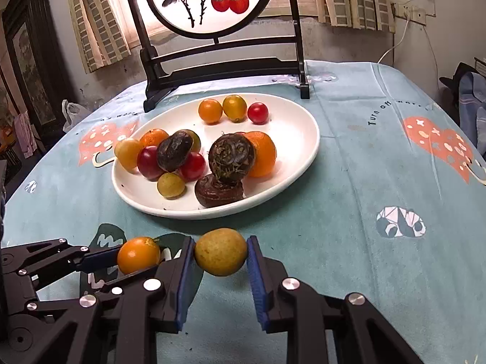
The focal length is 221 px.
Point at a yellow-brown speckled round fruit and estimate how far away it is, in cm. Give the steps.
Location: (221, 251)
Edge pixels: (221, 228), (221, 277)
Size in the image = 277 - 228 = 49 px
True size ≈ 2.6 cm
Distance = focal length × true size / size in the image = 221 × 2.6 / 49 = 11.7 cm
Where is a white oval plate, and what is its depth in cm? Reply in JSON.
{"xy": [300, 139], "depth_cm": 24.5}
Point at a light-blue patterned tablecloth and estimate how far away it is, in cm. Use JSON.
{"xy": [351, 204], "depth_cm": 17.3}
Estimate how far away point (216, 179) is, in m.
0.194
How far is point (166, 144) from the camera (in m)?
0.218
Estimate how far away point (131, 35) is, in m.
0.969
